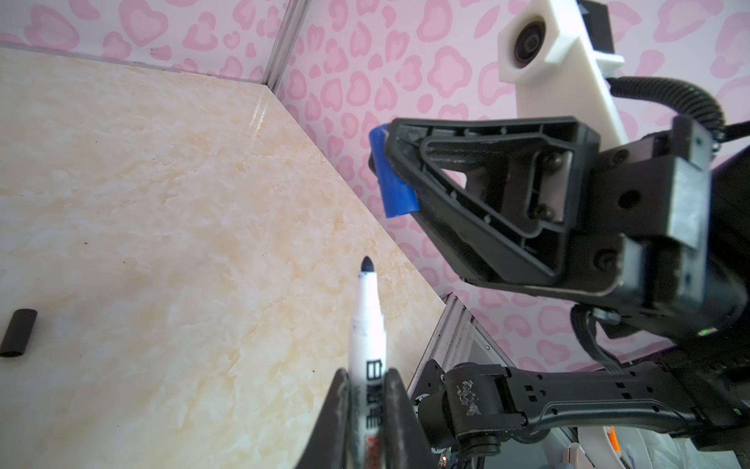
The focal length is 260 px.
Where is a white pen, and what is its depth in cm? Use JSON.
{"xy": [368, 329], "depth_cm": 8.2}
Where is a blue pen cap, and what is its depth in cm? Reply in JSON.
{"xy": [399, 197], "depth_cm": 10.7}
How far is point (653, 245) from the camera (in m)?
0.087
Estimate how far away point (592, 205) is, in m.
0.105
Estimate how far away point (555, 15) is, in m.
0.127
